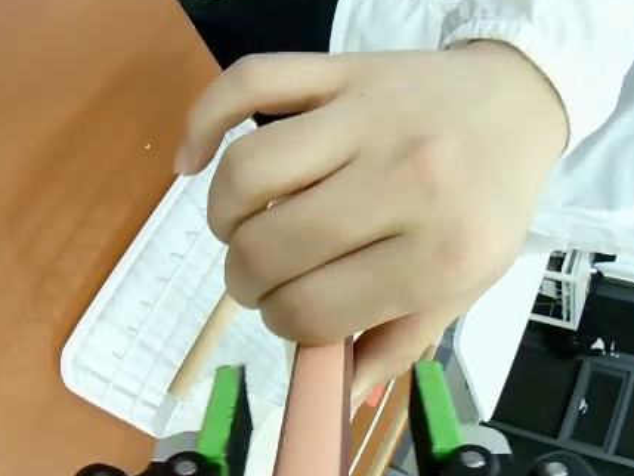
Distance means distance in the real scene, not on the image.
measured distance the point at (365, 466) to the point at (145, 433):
55.9 cm
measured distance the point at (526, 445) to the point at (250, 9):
487.5 cm
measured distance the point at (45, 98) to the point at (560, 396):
523.5 cm
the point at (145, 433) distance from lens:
51.0 cm
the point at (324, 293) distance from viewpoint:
16.0 cm
